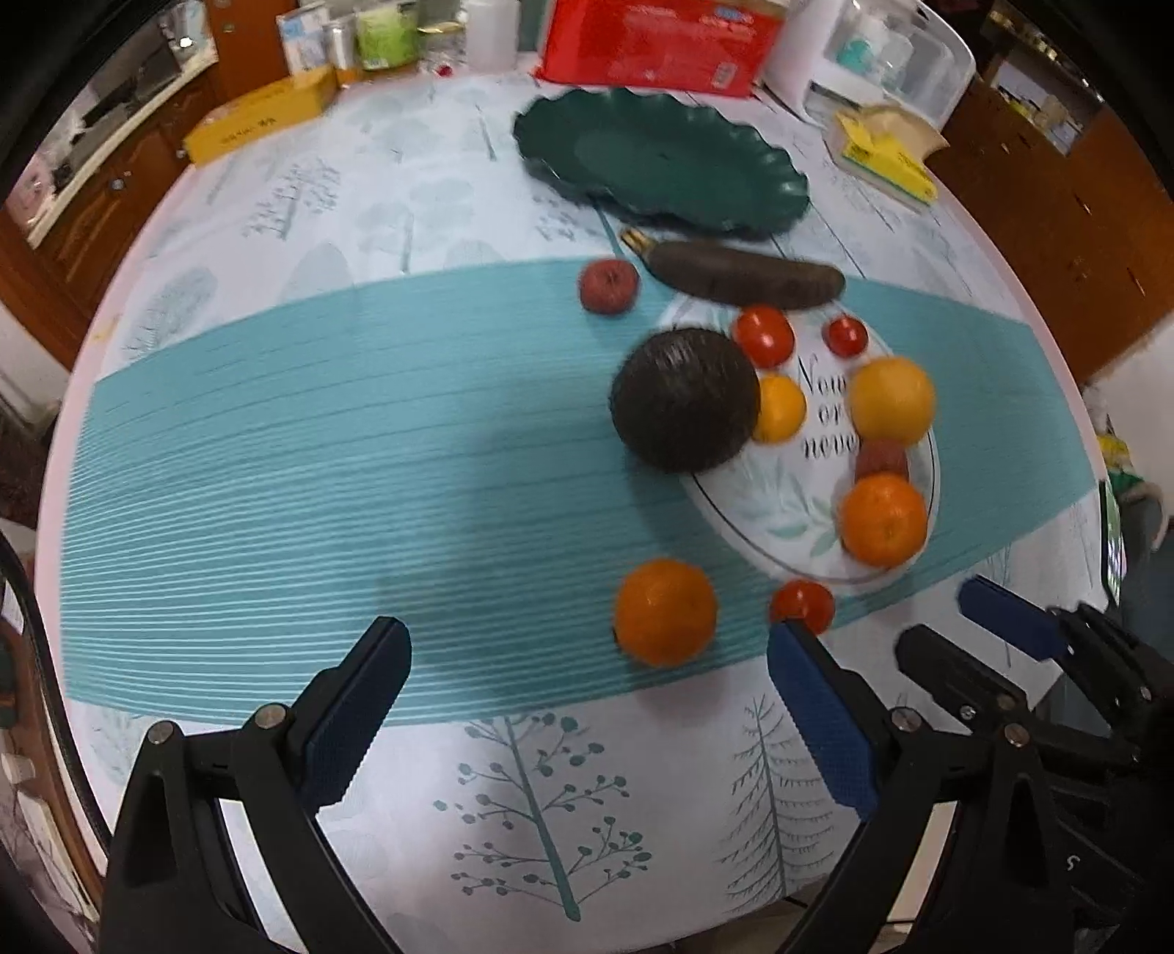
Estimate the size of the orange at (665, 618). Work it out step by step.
Real span ≈ 3.8 cm
Edge pixels: (665, 558), (665, 665)
Apparent span = 665 - 558 = 107 px
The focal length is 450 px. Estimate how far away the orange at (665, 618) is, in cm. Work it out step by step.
Depth = focal length · real span / apparent span = 450 · 3.8 / 107 = 16.0 cm
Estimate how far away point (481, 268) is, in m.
0.228
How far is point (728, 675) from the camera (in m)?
0.175
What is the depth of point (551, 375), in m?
0.210
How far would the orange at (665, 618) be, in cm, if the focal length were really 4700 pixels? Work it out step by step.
Depth = focal length · real span / apparent span = 4700 · 3.8 / 107 = 166.9 cm
